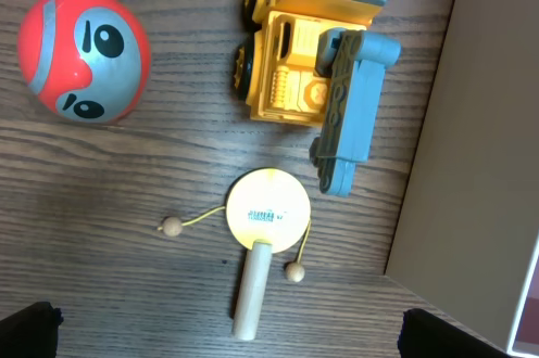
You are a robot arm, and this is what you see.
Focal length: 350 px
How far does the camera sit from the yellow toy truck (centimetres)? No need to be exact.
15
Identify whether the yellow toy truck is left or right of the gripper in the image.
right
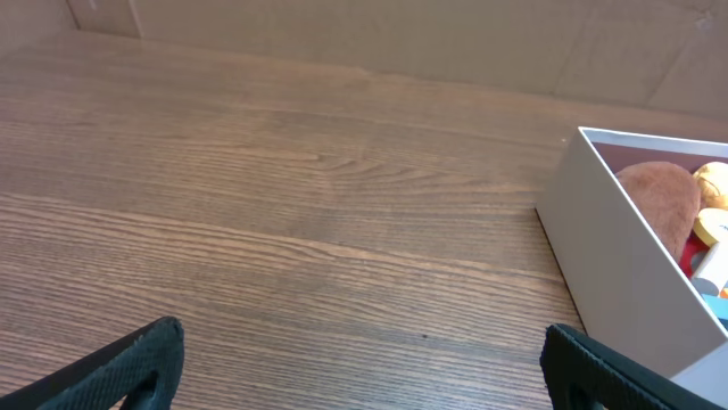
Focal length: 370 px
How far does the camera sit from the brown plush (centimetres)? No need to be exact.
28
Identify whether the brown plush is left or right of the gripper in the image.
right
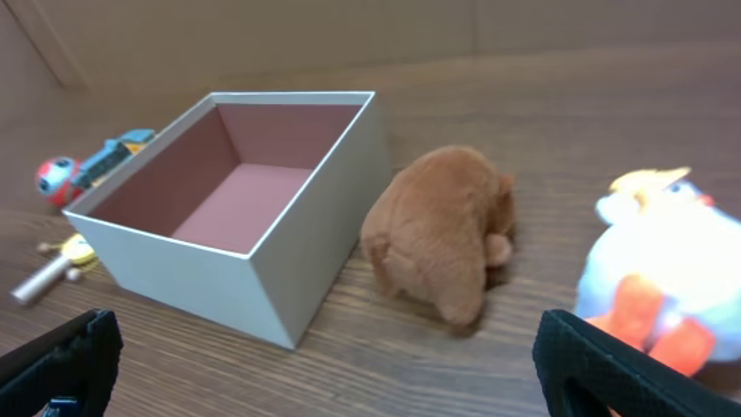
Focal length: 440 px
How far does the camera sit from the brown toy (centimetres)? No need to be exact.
26
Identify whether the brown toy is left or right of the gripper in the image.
right
